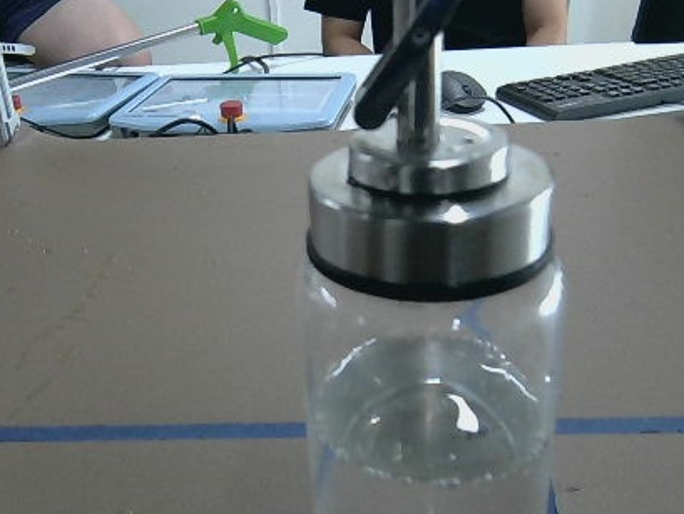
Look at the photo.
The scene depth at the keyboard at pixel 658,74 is 110.6 cm.
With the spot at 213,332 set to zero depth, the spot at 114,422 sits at -6.5 cm.
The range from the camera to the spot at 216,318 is 42.5 cm.
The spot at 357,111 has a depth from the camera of 15.8 cm.
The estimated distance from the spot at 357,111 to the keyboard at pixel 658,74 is 106.5 cm.
